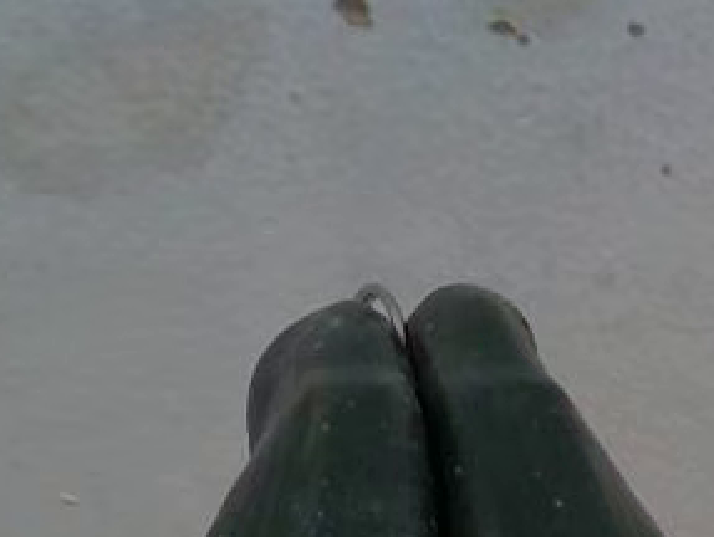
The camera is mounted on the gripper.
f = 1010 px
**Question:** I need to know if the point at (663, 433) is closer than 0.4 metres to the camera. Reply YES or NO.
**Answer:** YES

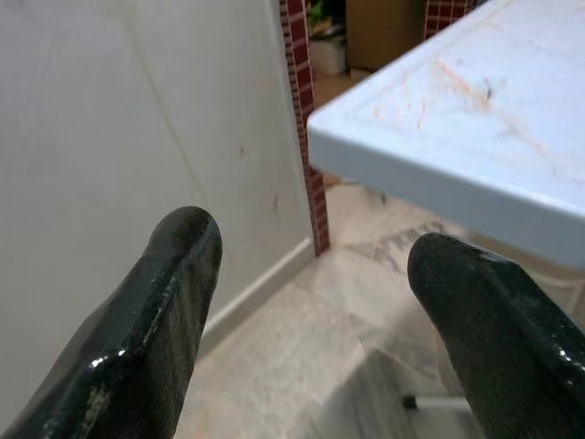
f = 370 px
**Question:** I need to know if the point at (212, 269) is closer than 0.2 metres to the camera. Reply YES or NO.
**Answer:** YES

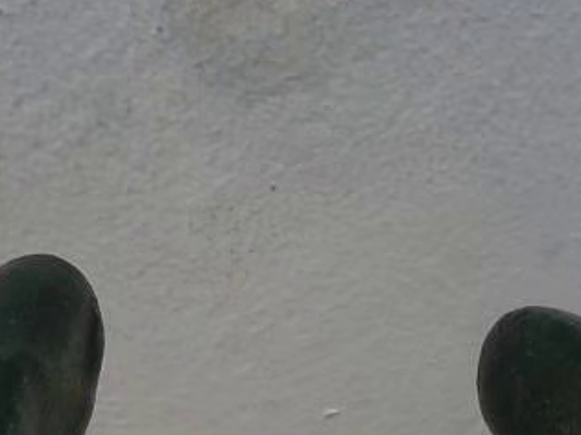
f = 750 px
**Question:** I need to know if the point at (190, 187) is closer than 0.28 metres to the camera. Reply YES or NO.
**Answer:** YES

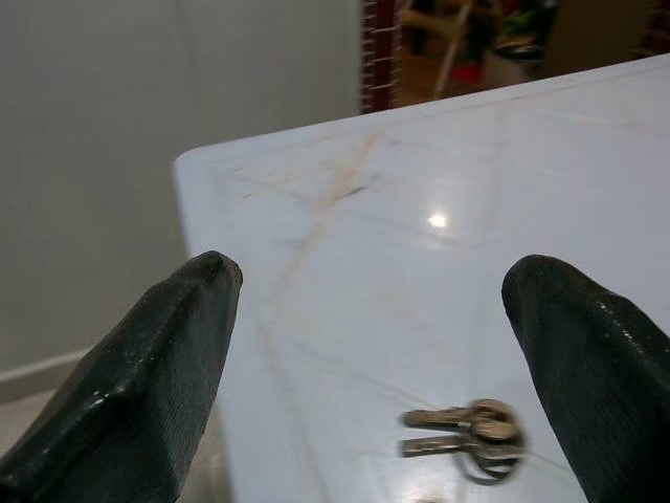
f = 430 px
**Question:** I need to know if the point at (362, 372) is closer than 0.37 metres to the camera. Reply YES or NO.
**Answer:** YES

